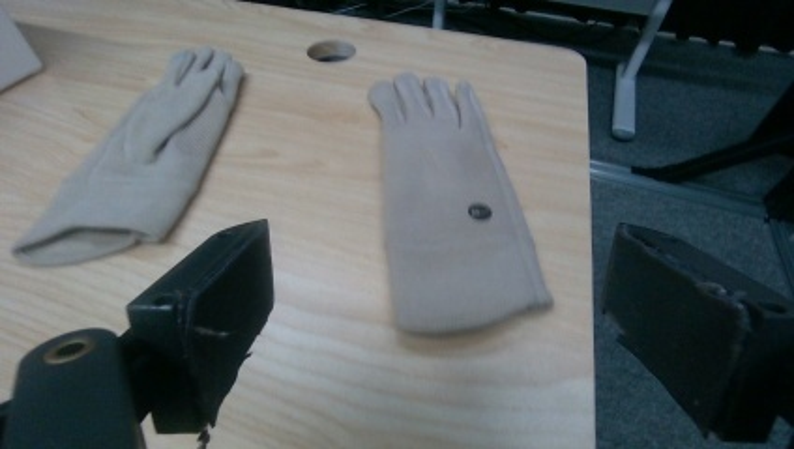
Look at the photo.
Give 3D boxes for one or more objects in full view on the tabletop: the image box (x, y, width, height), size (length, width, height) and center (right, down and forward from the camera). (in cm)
beige glove: [369, 75, 182, 258], [23.2, 8.4, 2.0], [3.1, -3.6, 27.8] cm

